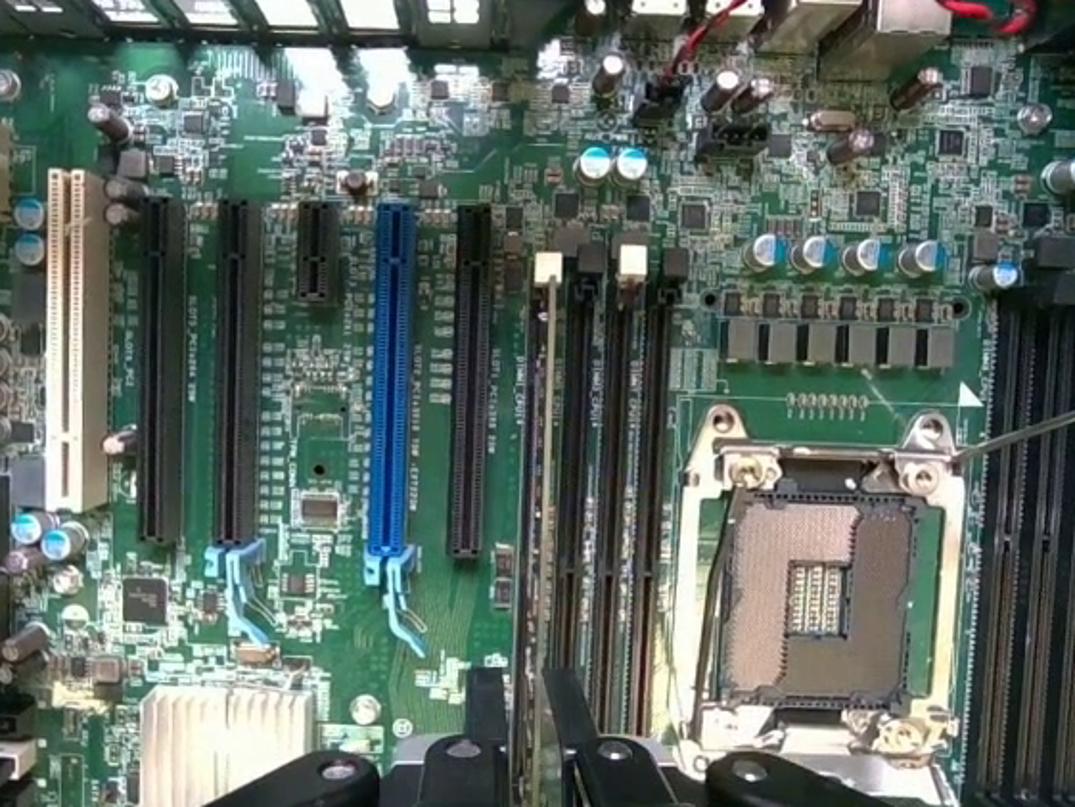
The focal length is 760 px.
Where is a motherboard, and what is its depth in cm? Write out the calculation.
Location: (395, 370)
Opposite edges: (518, 56), (524, 754)
Apparent size = √((524 − 518)² + (754 − 56)²) = 698 px
True size ≈ 18.6 cm
Depth = focal length × true size / apparent size = 760 × 18.6 / 698 = 20.3 cm
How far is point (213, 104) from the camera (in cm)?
19.9
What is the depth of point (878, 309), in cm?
19.9
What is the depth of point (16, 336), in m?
0.20
